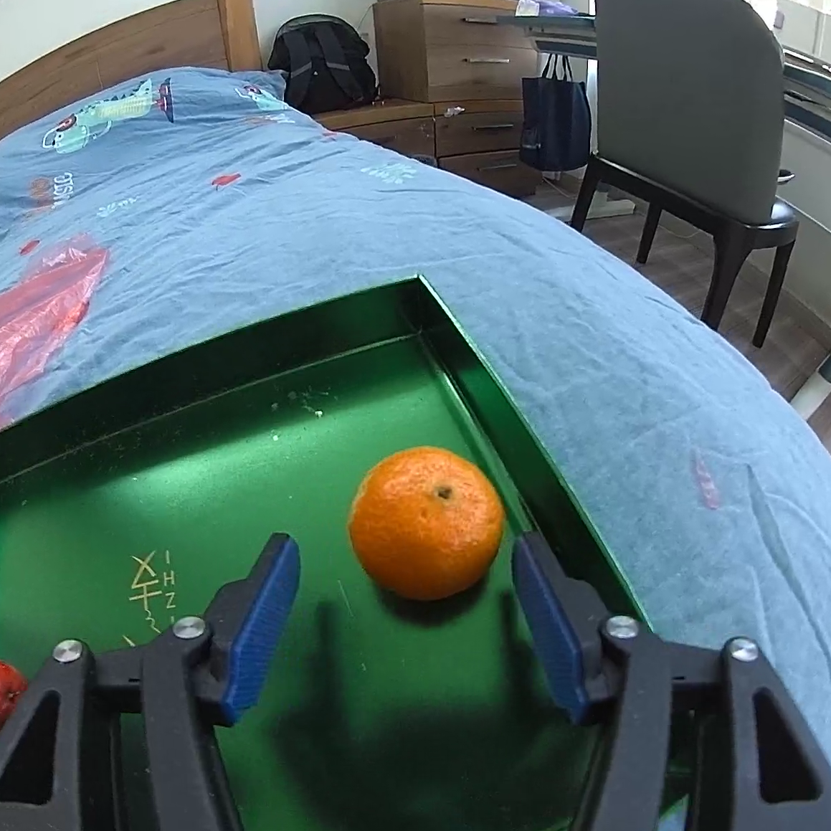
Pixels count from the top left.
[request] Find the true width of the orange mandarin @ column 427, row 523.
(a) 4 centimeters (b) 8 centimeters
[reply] a
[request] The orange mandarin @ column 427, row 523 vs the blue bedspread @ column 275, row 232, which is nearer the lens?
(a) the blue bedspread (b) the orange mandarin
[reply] b
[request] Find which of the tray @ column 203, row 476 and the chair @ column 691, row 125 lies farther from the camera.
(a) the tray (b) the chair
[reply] b
